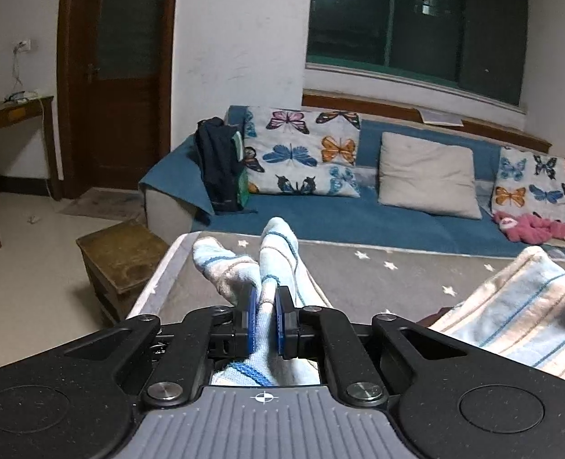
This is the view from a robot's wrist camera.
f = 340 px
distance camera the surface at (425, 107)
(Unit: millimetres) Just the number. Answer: 2405
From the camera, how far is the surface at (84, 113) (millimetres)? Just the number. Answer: 2078
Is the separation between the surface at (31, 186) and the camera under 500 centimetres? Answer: Yes.
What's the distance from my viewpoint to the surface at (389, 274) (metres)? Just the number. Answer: 0.535
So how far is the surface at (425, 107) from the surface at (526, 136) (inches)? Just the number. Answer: 35.7
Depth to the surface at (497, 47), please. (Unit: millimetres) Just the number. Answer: 2285
